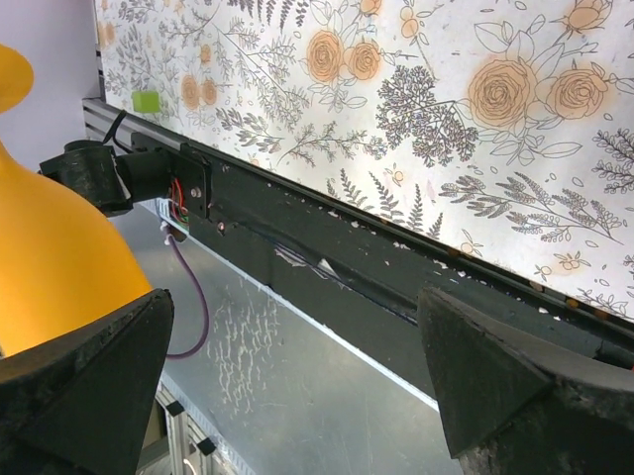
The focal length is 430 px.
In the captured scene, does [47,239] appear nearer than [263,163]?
Yes

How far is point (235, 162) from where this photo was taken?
0.474 metres

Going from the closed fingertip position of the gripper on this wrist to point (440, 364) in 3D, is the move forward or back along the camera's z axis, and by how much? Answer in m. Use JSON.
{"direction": "back", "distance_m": 0.021}

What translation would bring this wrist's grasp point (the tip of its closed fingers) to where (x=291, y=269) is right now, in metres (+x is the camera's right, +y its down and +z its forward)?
(-0.019, 0.013, 0.295)

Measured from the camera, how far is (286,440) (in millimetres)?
548

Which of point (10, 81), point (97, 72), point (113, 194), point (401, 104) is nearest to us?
point (10, 81)

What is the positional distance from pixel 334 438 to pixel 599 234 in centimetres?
34.9

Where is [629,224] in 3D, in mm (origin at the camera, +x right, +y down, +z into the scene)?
(168, -7, 237)

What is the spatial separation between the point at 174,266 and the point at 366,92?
0.434m

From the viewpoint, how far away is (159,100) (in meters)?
0.550

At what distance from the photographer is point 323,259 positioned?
41.0 cm

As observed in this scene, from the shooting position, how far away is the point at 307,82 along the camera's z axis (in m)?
0.368

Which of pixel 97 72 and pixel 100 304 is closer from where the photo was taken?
pixel 100 304

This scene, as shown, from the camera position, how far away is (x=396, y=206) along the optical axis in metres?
0.338

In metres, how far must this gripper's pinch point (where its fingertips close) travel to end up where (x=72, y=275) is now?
0.118

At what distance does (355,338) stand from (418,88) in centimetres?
22.7

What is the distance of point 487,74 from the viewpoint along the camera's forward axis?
0.267 metres

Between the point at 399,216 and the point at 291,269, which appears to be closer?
the point at 399,216

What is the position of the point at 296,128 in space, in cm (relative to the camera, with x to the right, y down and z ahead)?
(-1.9, -10.0, 39.1)

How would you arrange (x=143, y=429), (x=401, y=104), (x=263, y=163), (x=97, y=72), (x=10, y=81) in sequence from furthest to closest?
(x=97, y=72) → (x=263, y=163) → (x=401, y=104) → (x=10, y=81) → (x=143, y=429)

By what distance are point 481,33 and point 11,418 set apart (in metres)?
0.290

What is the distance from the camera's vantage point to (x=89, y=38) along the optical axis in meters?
0.706

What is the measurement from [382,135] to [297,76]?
0.102 metres

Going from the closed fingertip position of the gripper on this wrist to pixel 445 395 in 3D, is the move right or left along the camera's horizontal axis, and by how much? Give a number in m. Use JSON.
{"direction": "right", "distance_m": 0.045}

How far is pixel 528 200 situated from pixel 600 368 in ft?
0.690

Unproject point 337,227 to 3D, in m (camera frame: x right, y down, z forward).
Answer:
(0.018, -0.009, 0.388)

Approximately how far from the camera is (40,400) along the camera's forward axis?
7.1 centimetres
